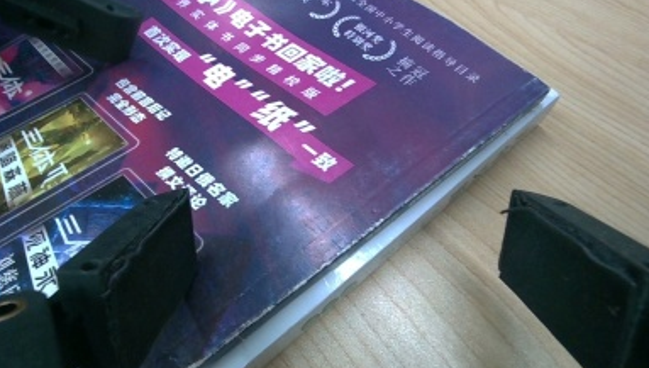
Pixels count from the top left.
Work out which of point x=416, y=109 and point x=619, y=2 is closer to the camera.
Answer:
point x=416, y=109
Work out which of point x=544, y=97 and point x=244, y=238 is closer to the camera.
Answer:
point x=244, y=238
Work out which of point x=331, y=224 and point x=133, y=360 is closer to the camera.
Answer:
point x=133, y=360
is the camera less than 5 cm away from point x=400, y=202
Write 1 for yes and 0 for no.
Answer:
0
